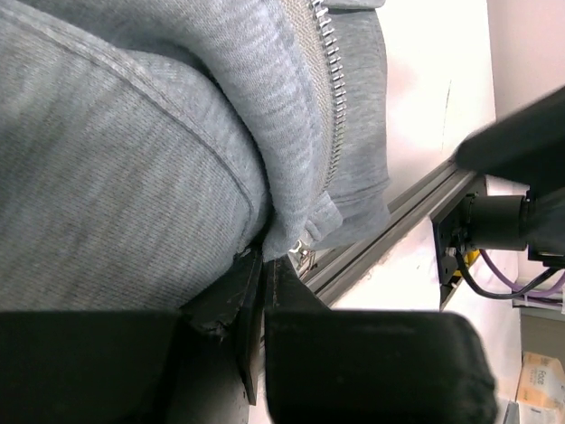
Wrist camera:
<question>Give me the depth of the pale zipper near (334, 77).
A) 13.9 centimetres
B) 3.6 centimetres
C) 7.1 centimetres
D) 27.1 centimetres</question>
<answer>A)</answer>
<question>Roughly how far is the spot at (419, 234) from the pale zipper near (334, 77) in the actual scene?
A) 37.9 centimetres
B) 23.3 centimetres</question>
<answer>B)</answer>
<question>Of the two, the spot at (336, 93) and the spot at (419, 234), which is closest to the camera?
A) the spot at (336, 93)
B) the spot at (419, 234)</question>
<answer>A)</answer>
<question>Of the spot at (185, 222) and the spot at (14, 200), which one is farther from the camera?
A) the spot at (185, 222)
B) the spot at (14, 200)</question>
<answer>A)</answer>
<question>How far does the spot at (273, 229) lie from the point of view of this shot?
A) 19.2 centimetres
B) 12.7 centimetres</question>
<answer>B)</answer>
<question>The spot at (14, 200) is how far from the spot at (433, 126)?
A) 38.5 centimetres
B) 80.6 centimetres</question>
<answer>A)</answer>
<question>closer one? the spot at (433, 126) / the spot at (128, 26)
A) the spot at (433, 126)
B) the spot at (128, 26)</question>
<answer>B)</answer>
